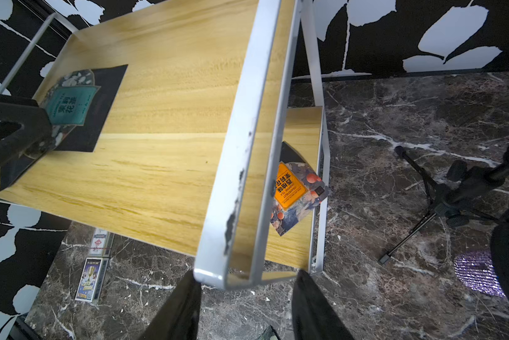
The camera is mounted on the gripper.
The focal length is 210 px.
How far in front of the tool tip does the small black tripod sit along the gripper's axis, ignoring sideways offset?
11.6 cm.

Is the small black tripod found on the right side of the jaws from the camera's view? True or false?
True.

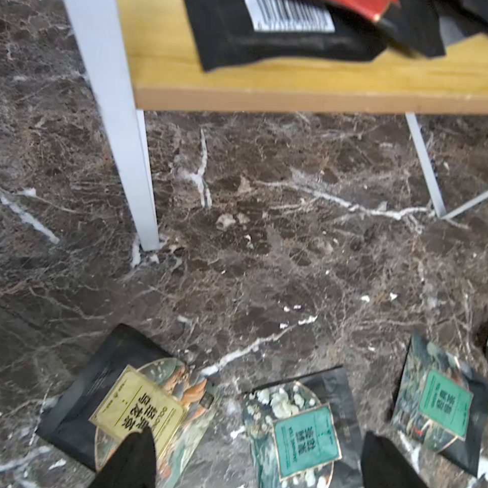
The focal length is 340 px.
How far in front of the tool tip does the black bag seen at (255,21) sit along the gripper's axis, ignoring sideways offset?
8.7 cm.

